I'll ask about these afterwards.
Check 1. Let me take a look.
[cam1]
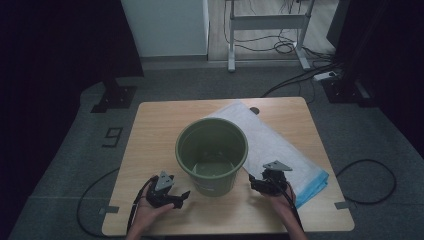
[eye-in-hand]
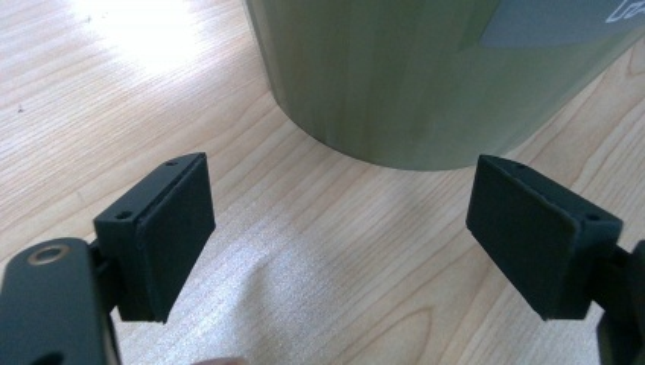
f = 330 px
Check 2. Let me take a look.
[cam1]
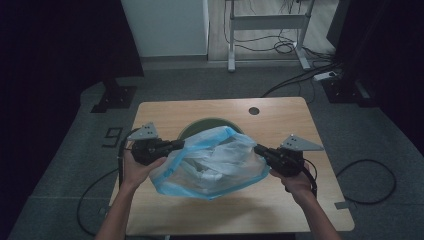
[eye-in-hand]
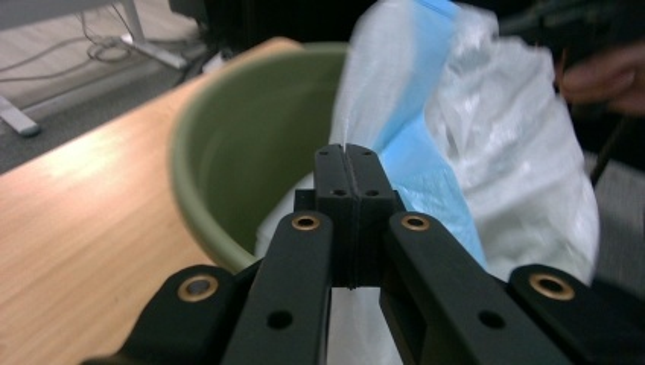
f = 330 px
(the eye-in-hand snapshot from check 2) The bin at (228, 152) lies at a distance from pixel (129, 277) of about 19 cm.
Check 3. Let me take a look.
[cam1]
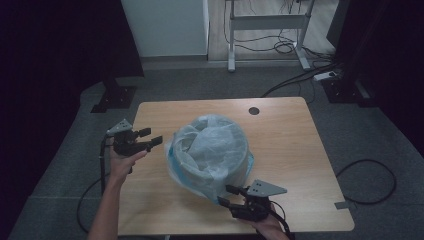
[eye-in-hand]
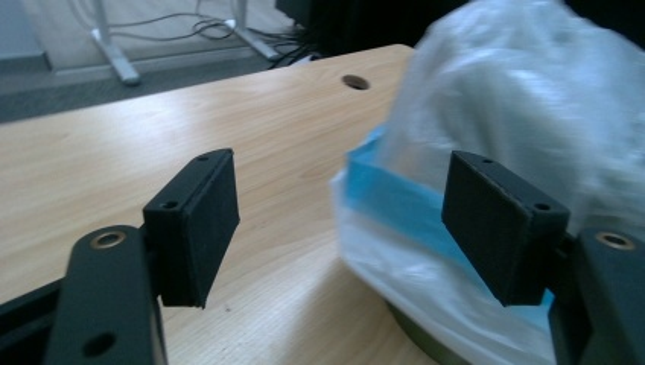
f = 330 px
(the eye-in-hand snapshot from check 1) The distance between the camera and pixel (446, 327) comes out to 12 cm.
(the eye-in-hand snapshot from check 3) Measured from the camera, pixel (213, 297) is 25 cm away.
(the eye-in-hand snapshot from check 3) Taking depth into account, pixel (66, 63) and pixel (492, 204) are 187 cm apart.
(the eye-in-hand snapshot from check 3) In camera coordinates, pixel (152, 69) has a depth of 158 cm.
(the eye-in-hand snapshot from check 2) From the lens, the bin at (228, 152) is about 23 cm away.
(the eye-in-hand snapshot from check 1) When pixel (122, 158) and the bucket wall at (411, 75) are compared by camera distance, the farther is pixel (122, 158).
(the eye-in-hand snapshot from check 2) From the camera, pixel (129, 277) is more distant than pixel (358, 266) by 23 cm.
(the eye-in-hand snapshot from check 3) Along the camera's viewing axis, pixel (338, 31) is 178 cm out.
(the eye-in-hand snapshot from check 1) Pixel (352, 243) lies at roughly 13 cm from the camera.
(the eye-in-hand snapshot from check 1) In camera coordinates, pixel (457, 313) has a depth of 12 cm.
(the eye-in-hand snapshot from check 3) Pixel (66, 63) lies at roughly 144 cm from the camera.
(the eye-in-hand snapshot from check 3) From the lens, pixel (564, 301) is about 7 cm away.
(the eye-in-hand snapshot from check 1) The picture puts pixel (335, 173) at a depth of 15 cm.
